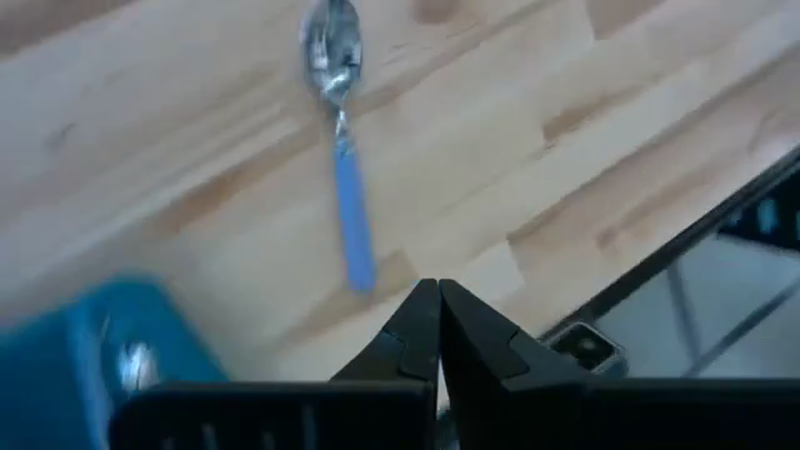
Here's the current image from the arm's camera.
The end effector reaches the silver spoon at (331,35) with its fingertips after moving 2.0 in left, 3.1 in up and 5.8 in forward.
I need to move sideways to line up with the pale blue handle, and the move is 1.5 in left.
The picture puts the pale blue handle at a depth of 9.9 in.
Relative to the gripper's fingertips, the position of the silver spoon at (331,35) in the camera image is higher.
